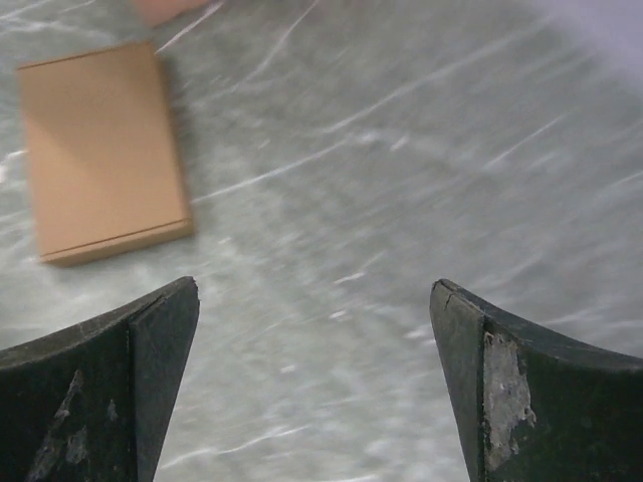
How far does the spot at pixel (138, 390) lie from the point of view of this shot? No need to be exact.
around 0.10 metres

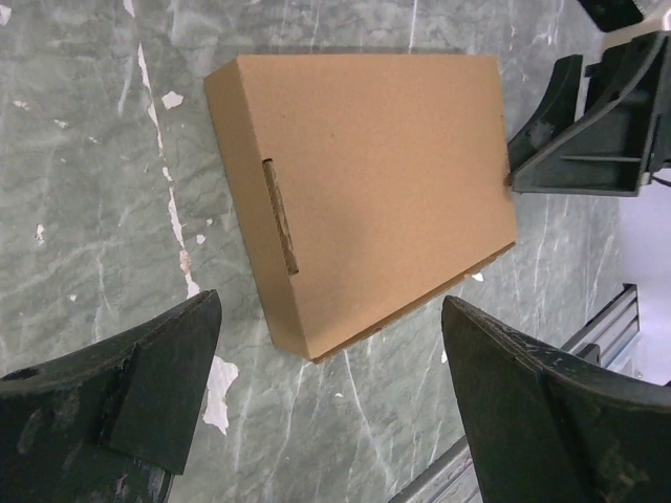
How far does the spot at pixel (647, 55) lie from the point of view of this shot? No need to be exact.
around 0.25 metres

